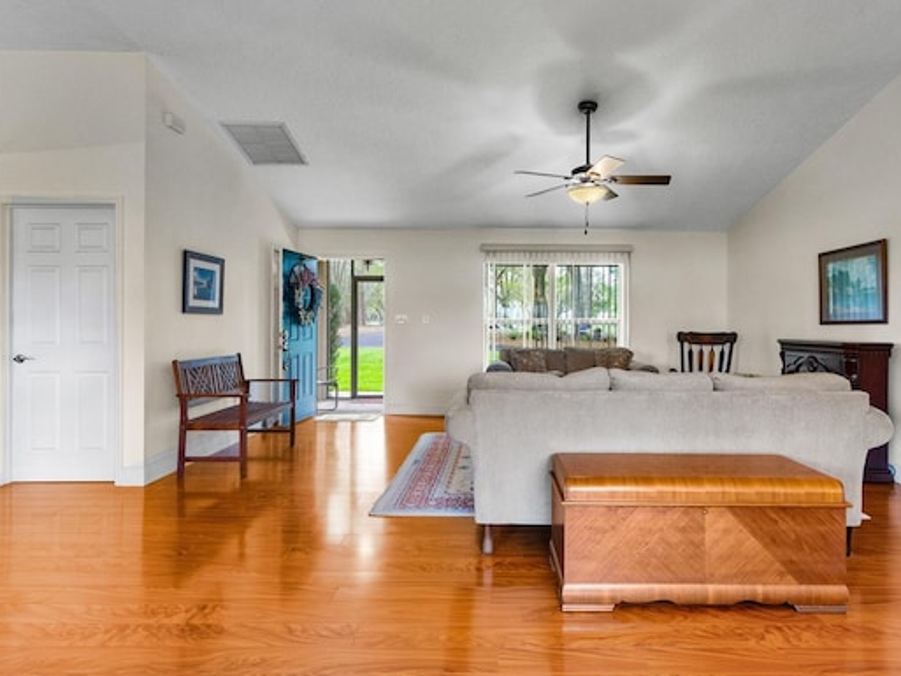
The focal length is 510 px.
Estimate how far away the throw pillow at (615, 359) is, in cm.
569.1
